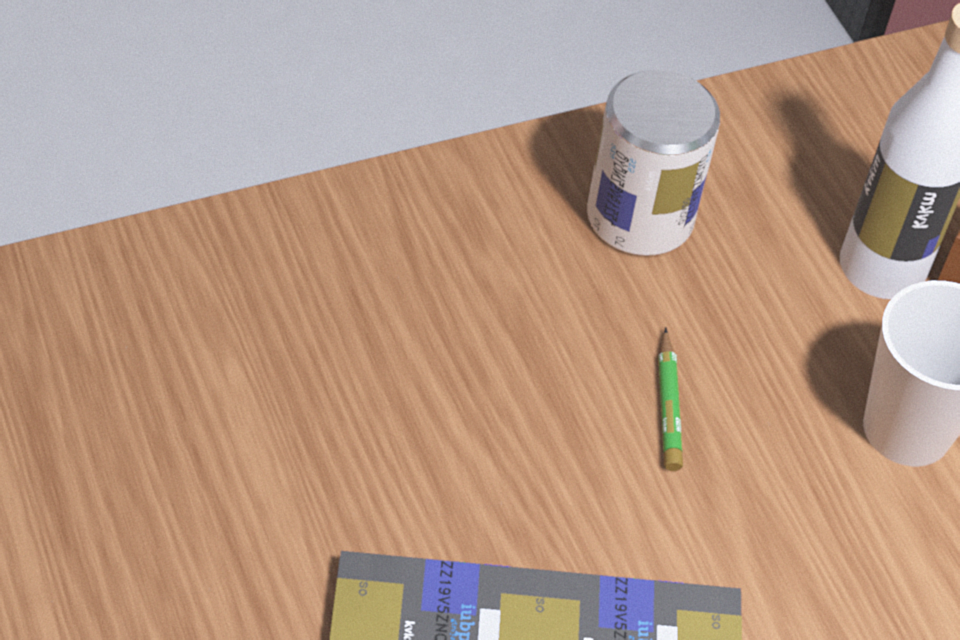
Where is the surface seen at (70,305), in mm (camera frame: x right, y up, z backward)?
(-264, 9, -1257)

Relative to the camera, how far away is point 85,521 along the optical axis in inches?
45.75

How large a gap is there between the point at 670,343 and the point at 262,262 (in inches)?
10.78

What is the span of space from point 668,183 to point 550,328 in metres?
0.12

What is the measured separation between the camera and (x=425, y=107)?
2.60 meters

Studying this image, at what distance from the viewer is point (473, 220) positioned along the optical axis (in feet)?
4.35

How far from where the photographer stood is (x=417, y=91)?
2617 mm

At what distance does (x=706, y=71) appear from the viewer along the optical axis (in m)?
2.68

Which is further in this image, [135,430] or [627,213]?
[627,213]

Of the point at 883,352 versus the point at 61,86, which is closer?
the point at 883,352

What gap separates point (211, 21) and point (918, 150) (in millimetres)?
1626

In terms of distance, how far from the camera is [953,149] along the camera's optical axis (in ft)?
3.93

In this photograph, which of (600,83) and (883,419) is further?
(600,83)

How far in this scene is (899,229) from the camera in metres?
1.26

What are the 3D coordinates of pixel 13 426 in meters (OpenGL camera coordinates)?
(-0.287, -0.065, -1.199)

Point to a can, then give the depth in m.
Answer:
(652, 161), 1.239 m

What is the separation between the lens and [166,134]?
2537mm

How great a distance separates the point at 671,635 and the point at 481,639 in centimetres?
11.1
